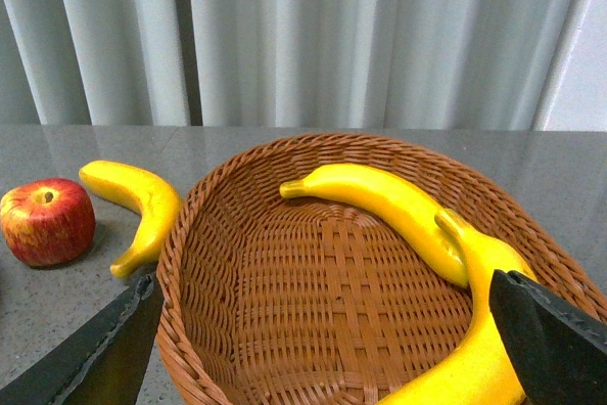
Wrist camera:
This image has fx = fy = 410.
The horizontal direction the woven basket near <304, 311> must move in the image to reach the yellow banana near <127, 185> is left.
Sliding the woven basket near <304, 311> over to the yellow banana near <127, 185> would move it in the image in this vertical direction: up.
